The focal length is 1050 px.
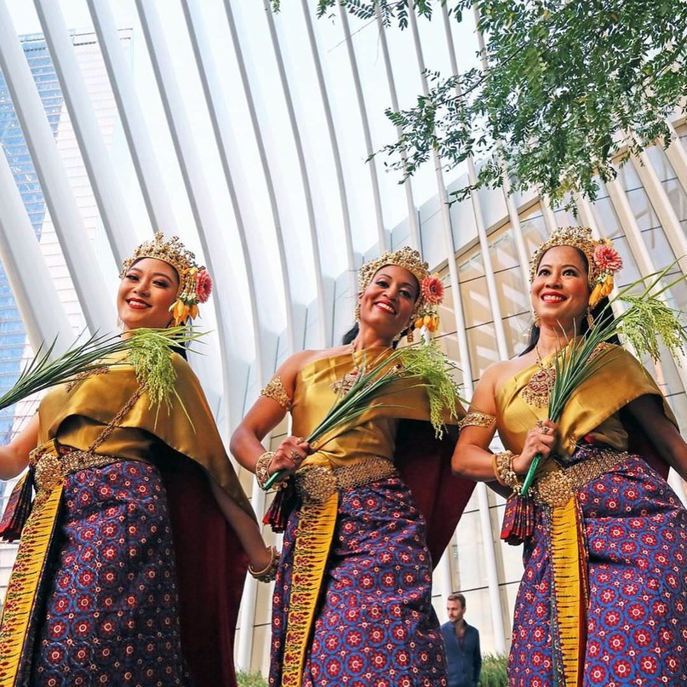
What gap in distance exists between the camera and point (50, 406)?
140 inches

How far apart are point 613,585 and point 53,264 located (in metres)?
7.74

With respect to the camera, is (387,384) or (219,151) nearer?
(387,384)

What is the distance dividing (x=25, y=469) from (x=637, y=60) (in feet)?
11.5

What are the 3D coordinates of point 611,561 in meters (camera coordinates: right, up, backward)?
(0.83, -0.68, -3.28)

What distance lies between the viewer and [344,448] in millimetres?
3645

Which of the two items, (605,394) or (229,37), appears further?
(229,37)

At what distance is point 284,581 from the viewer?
3.51m

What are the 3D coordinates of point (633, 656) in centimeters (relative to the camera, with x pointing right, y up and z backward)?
(83, -89, -300)

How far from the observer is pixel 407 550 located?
343cm

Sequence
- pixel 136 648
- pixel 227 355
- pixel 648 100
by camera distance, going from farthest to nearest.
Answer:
pixel 227 355 → pixel 648 100 → pixel 136 648

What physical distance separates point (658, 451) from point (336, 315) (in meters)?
9.04

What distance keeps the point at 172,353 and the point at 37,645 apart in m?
1.08

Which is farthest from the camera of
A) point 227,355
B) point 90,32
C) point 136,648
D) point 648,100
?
point 227,355

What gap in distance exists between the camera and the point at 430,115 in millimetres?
6016

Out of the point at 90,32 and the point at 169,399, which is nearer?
the point at 169,399

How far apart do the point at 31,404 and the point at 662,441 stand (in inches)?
102

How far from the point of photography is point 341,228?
507 inches

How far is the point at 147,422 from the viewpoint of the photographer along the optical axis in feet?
11.6

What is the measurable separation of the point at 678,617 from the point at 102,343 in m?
2.06

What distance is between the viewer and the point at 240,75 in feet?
35.1

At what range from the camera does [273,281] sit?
42.1ft

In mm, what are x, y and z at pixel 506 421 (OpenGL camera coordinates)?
(584, -279, -3768)
